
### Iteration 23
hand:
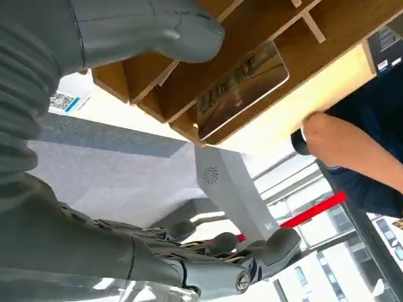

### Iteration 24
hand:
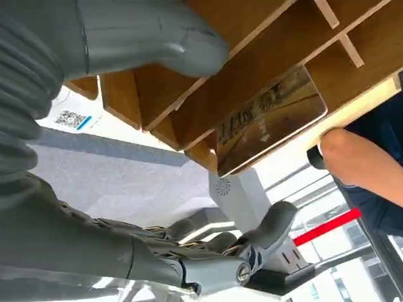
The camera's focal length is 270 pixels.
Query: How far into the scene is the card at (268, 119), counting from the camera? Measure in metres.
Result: Roughly 0.12 metres from the viewpoint.
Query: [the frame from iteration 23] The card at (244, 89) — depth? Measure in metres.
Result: Around 0.14 metres.
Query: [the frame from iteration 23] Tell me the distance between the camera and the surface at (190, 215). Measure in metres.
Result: 3.47 metres from the camera.
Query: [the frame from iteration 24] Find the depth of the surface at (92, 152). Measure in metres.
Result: 1.85 metres, roughly.
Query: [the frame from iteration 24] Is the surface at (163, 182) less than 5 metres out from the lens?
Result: Yes
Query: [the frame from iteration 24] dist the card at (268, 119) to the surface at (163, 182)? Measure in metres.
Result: Looks like 2.41 metres.
